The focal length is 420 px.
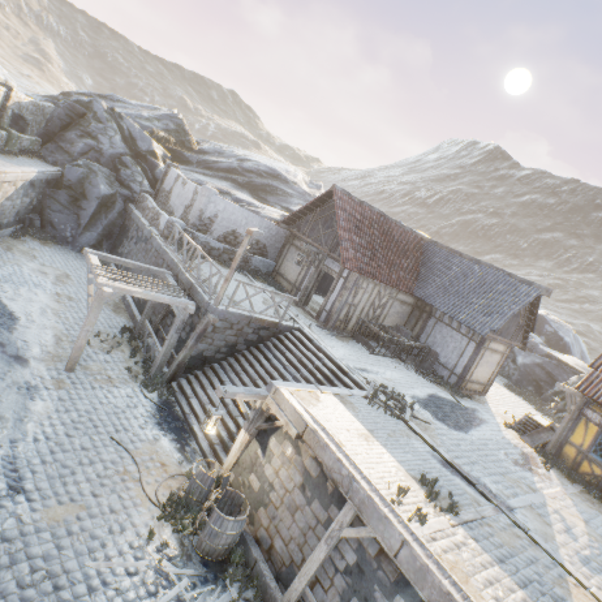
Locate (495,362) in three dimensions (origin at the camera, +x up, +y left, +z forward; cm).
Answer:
(-297, -962, 2048)

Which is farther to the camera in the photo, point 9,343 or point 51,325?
point 51,325

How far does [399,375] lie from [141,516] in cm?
1093

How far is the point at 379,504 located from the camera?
8.33 meters

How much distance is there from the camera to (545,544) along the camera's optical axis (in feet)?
32.7

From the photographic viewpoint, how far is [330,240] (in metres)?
19.7

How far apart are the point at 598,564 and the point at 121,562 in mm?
10909

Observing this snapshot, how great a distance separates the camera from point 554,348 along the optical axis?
36.9 m

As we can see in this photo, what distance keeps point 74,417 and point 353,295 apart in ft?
38.3

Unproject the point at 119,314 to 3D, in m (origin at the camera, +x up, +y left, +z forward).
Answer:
(-0.51, 7.89, 18.64)

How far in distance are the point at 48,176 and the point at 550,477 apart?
26740mm

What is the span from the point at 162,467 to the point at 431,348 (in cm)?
1389

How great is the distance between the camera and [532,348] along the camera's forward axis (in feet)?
98.0

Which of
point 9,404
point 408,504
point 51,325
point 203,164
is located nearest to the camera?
point 408,504

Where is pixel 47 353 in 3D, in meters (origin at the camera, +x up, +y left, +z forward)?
(-1.61, 8.04, 13.79)

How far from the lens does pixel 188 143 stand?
3522 cm

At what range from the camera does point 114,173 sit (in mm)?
24989

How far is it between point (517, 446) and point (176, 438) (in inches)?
492

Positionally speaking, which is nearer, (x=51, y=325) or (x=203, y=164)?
(x=51, y=325)

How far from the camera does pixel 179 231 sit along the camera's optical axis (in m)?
20.2

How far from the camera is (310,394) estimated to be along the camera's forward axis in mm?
11841

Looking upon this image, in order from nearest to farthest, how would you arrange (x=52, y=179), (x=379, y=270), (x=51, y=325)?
(x=51, y=325) < (x=379, y=270) < (x=52, y=179)

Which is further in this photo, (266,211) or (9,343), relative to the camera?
(266,211)
